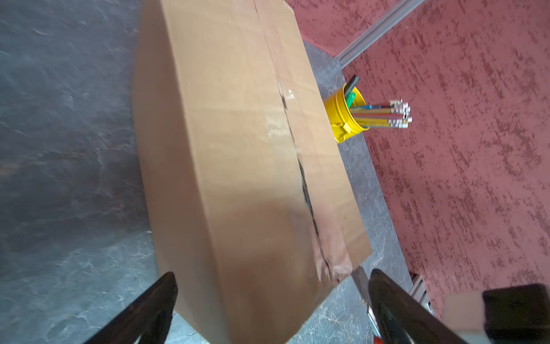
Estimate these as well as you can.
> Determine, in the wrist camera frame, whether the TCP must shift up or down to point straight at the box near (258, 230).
Up.
